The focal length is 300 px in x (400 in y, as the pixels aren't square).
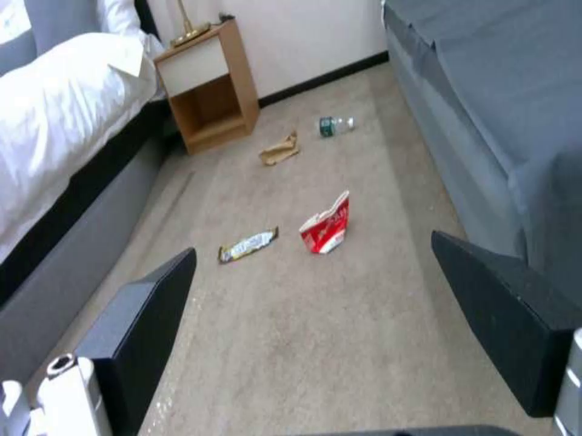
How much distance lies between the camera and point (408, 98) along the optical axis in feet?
3.69

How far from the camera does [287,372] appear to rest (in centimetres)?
62.5

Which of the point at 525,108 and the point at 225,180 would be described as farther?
the point at 225,180

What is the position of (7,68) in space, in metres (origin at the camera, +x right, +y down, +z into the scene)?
(-1.429, -0.554, 1.493)

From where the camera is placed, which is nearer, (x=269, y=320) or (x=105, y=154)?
(x=269, y=320)

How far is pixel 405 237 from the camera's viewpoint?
77.4cm

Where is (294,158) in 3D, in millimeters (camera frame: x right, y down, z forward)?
(13, -183, 1301)

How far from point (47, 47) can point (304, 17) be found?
1313 mm

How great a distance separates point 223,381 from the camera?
0.66 m

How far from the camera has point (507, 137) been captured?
0.41 meters

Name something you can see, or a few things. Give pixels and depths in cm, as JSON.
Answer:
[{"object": "carton", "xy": [326, 227], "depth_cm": 82.9}, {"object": "bottle", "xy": [336, 125], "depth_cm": 131.0}, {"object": "wrapper", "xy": [247, 244], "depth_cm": 97.1}]

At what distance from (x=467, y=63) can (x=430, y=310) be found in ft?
1.24

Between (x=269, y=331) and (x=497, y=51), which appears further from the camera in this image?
(x=269, y=331)

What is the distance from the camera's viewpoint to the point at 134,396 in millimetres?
78

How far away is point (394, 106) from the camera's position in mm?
1317

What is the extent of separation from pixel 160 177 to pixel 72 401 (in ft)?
5.79

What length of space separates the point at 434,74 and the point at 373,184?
356 mm

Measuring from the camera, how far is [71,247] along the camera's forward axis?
101.9 centimetres
